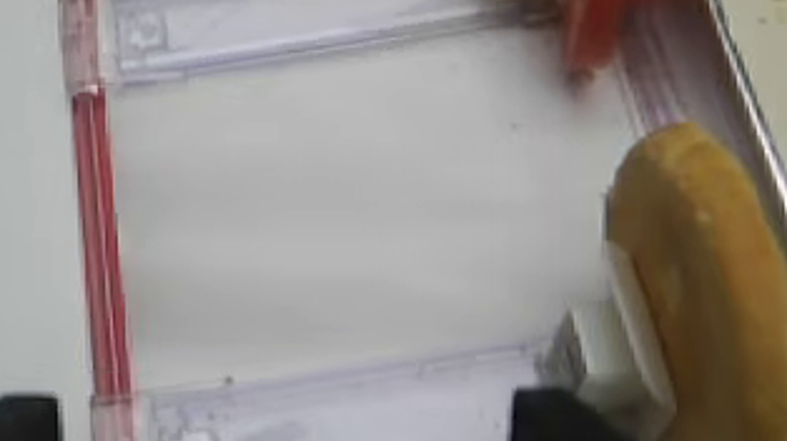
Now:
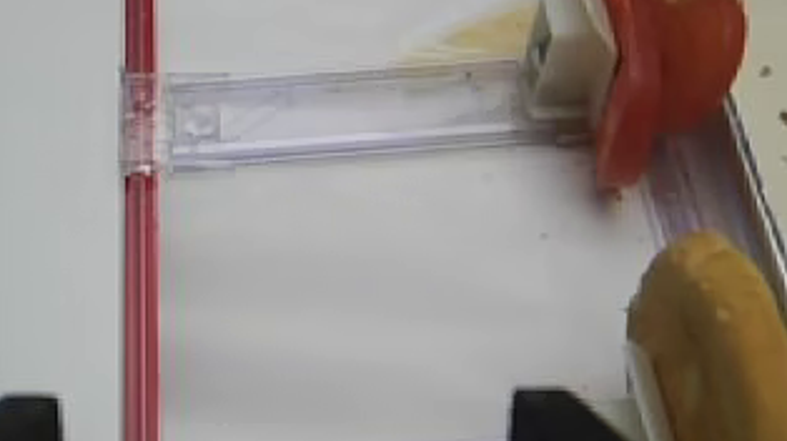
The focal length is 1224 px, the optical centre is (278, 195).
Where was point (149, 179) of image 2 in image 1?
[97, 98]
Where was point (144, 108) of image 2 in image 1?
[85, 22]
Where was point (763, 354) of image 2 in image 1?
[747, 259]
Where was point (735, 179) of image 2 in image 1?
[711, 47]
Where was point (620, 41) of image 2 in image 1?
out of view
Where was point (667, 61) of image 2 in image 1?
out of view
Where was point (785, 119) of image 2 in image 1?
out of view
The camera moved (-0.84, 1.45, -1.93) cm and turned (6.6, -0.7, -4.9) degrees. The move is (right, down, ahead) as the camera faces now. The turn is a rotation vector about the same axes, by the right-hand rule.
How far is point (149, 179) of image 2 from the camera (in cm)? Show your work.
Same point in image 1: (97, 98)
Lens distortion: small
With the camera's turn undone = (97, 98) rotated by (-6.6, 0.7, 4.9) degrees = (116, 225)
Parallax in y = 225 - 179 = 46 px
Pixels from centre = 225 - 195 = 30 px
Depth = (focal length * move down - pixels from centre * move ahead) / parallax = (1224 * 1.45 - 30 * (-1.93)) / 46 = (1774.8 - (-57.9)) / 46 = 1832.7 / 46 = 39.8 cm
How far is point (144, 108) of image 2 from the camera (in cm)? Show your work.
Same point in image 1: (85, 22)
Lens distortion: small
With the camera's turn undone = (85, 22) rotated by (-6.6, 0.7, 4.9) degrees = (111, 149)
Parallax in y = 149 - 108 = 41 px
Pixels from centre = 149 - 195 = -46 px
Depth = (focal length * move down - pixels from centre * move ahead) / parallax = (1224 * 1.45 - (-46) * (-1.93)) / 41 = (1774.8 - 88.78) / 41 = 1686.02 / 41 = 41.1 cm
